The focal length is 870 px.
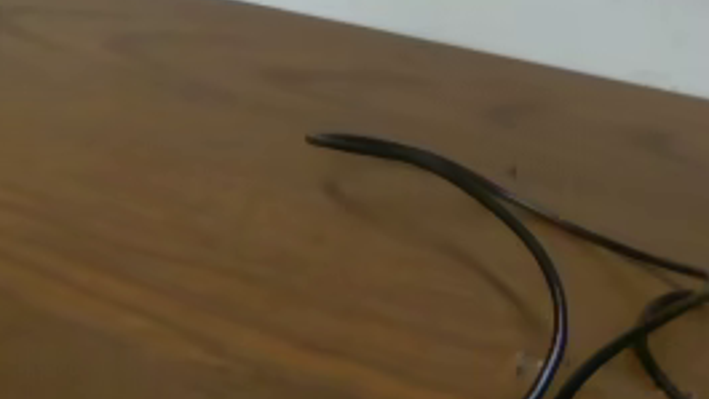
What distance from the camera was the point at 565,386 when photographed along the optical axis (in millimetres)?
354

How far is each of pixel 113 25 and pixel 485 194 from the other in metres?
0.265

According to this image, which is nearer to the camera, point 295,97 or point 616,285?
point 616,285

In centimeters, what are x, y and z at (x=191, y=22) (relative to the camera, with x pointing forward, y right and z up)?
(56.7, -11.0, 11.8)

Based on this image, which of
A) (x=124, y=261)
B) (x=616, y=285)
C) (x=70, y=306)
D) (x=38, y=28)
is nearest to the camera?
(x=70, y=306)

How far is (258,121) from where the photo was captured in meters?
0.480

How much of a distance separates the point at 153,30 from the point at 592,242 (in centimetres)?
29.8

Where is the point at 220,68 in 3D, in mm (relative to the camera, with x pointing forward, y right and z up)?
(524, -83, 81)

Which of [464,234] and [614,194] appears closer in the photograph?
[464,234]

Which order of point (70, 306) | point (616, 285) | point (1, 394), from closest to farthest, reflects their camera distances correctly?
point (1, 394), point (70, 306), point (616, 285)

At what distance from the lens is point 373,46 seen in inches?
23.08

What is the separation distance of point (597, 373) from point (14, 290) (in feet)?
0.771

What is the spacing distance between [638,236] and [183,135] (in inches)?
9.27

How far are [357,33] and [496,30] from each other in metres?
0.093

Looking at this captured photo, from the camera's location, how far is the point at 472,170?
47.5 centimetres

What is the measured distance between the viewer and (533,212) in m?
0.452

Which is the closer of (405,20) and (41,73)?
(41,73)

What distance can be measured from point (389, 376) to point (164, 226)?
0.123m

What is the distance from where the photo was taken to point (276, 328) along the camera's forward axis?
1.147 feet

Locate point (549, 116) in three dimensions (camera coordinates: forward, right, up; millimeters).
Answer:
(542, 117, 51)

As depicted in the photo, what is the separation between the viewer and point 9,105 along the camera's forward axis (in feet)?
1.468

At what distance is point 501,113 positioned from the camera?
53.5 cm

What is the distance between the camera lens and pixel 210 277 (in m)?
0.367
